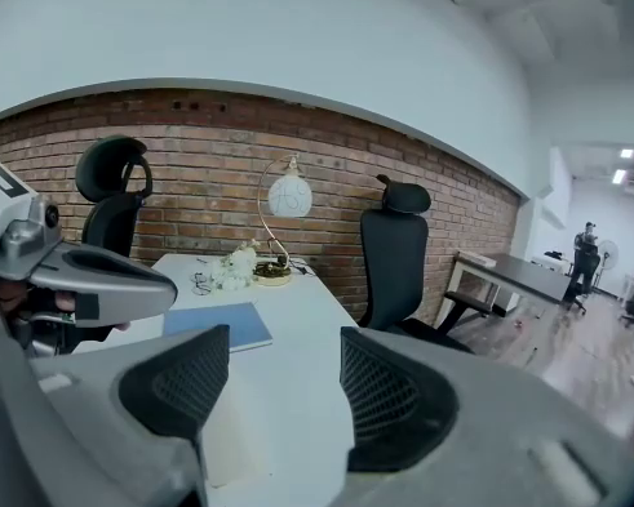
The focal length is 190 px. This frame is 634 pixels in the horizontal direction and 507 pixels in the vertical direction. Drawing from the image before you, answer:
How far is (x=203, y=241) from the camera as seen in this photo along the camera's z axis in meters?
0.75

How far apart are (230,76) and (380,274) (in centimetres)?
94.5

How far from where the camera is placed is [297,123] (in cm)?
73.3

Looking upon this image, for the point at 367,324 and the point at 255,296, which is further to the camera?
the point at 367,324

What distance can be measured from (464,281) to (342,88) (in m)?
1.61

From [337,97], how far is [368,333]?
844 mm

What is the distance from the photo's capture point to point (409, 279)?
928mm

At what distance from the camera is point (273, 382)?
291 mm

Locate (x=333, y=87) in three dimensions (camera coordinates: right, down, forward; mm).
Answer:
(89, -644, 614)

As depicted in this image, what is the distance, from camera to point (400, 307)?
0.91m

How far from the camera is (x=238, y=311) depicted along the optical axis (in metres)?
0.43

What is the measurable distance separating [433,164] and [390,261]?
2.384 ft

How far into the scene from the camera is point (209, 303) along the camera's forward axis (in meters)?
0.44

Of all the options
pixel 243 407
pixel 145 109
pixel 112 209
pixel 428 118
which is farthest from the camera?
pixel 428 118

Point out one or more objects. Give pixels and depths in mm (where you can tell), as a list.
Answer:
- glasses case (222,439)
- counter (296,325): 446 mm

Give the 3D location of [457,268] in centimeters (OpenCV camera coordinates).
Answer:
(107.6, 13.5, 137.9)

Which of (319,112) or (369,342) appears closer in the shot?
(369,342)

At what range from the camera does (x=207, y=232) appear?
74.4 centimetres
